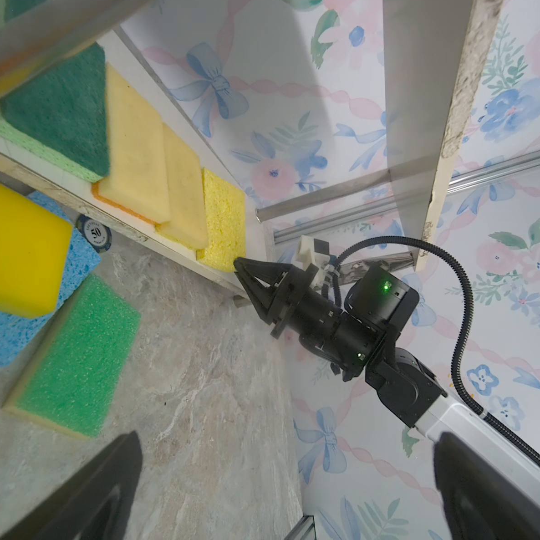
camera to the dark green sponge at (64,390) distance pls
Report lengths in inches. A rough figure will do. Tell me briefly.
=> From the viewpoint of this photo, the dark green sponge at (64,390) is 9 inches away.
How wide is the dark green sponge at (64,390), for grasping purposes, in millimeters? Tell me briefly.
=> The dark green sponge at (64,390) has a width of 70 millimeters.
